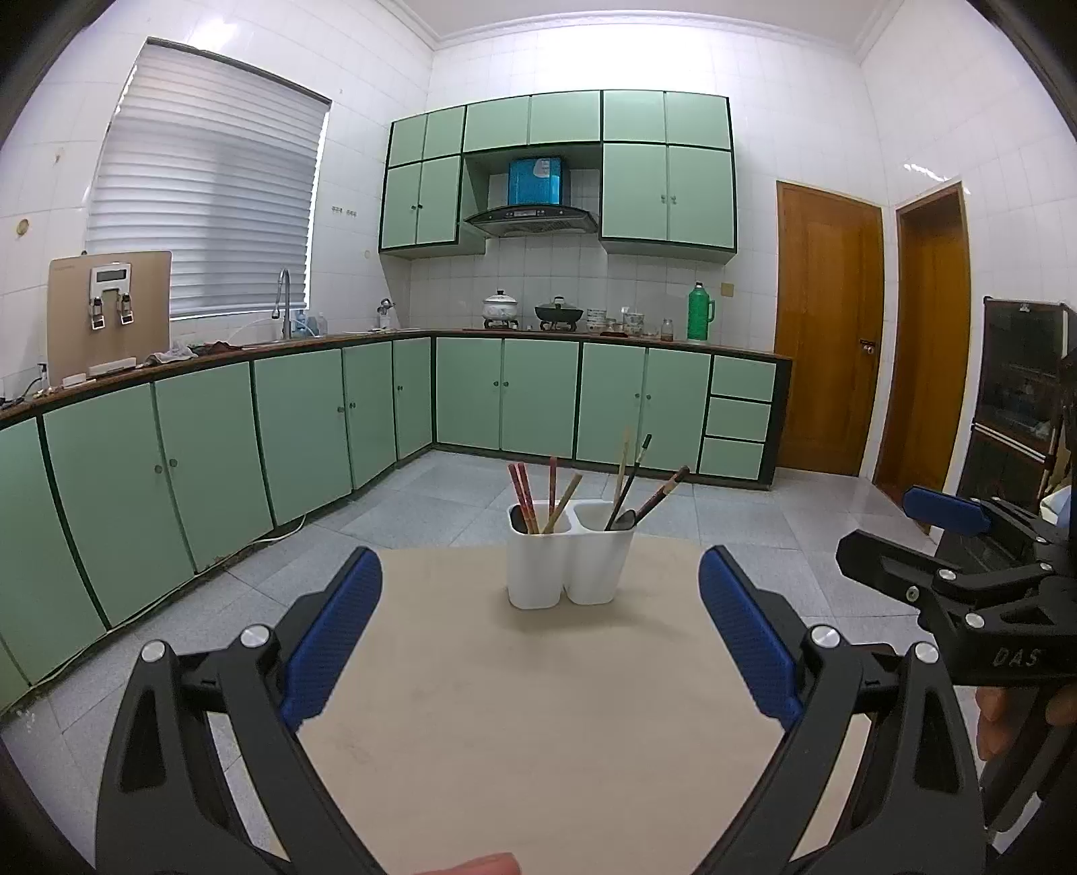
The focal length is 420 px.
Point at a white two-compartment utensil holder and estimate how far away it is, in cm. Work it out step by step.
Pixel: (581, 560)
Opposite edges: (508, 557), (628, 549)
Apparent size = √((628 - 508)² + (557 - 549)²) = 120 px
Physical size ≈ 14.3 cm
Depth = focal length · physical size / apparent size = 420 · 14.3 / 120 = 50.0 cm
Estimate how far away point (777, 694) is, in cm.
6.6
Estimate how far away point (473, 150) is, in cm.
219.6
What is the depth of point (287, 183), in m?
1.641
